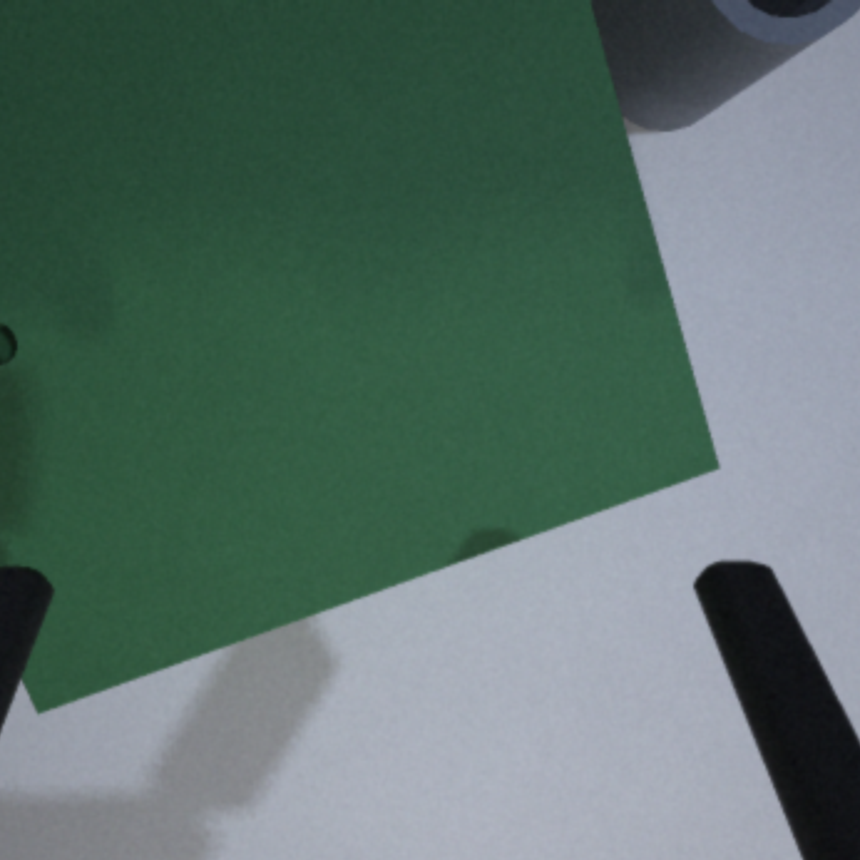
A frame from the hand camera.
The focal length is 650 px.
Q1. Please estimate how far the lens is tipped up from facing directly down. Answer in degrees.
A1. ~10°

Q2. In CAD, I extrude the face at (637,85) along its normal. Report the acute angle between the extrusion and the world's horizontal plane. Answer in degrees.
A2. ~0°

